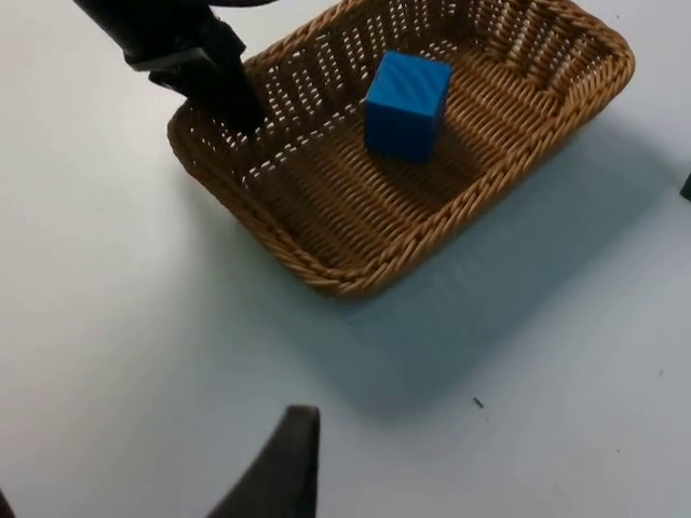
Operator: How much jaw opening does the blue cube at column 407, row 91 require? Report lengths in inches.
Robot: 2.1 in.
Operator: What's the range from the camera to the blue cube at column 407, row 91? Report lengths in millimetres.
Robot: 461 mm.
